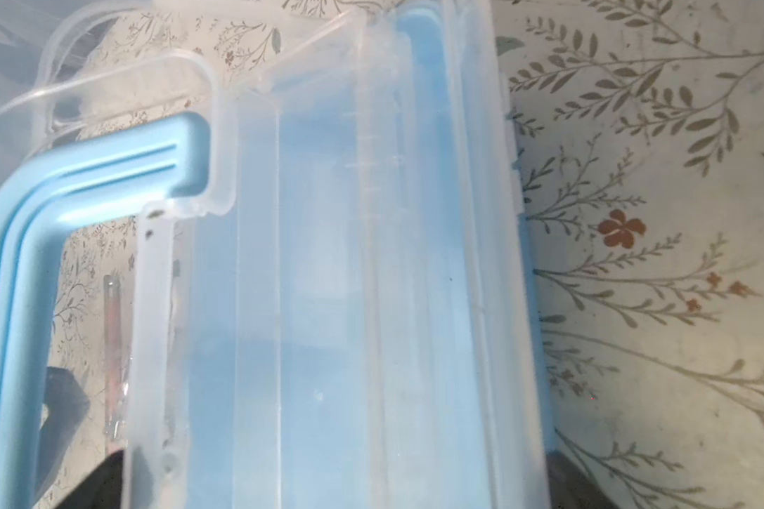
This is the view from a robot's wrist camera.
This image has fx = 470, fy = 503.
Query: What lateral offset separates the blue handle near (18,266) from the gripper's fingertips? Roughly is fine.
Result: 0.07 m left
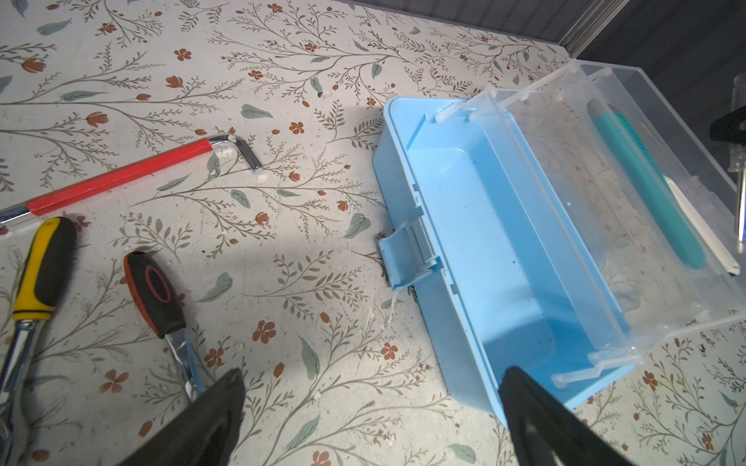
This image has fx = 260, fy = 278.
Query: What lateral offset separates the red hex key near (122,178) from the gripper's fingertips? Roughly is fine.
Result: 0.20 m left
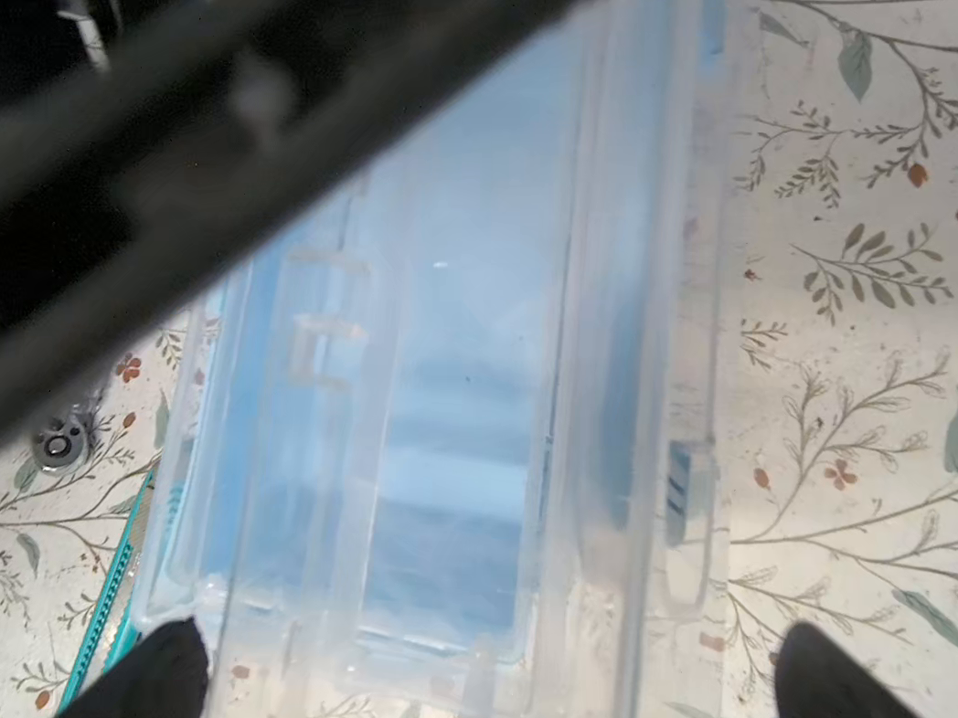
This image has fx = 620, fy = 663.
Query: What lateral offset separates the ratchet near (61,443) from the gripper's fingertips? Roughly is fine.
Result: 0.24 m left
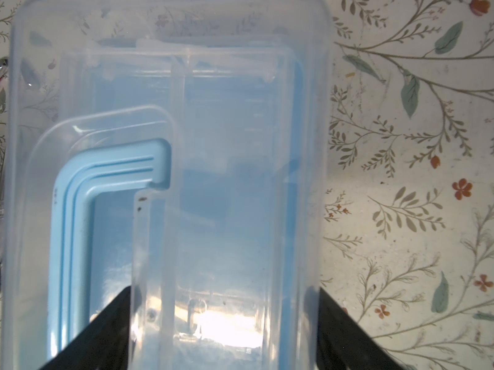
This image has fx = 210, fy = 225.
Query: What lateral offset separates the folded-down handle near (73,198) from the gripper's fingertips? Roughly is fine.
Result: 0.07 m left
